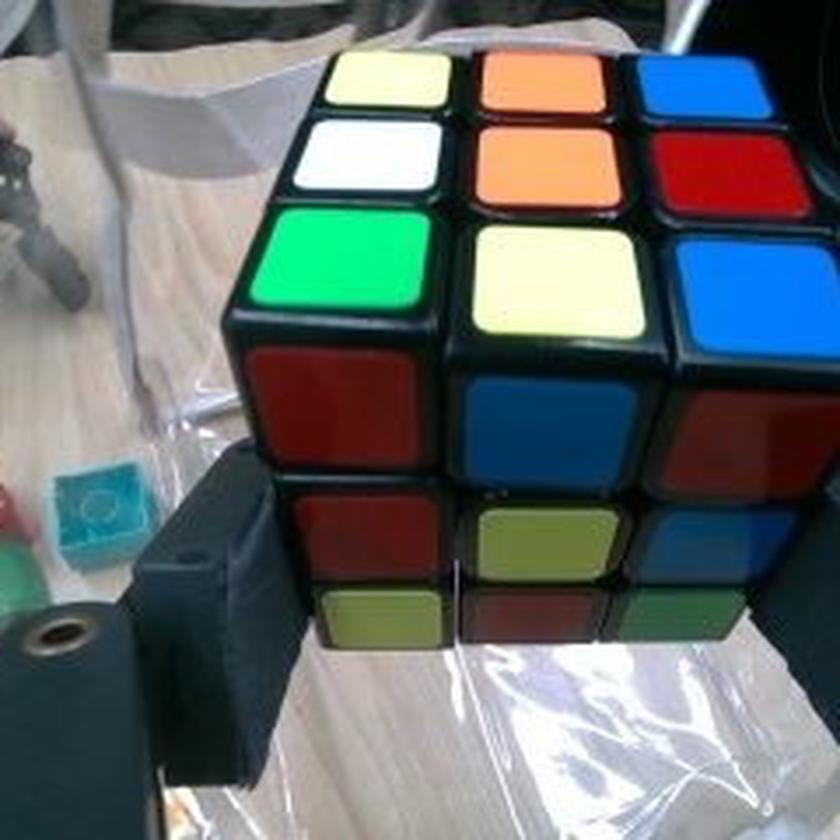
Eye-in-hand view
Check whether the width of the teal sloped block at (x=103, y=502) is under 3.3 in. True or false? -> true
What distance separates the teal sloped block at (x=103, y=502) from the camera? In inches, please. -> About 11 in.
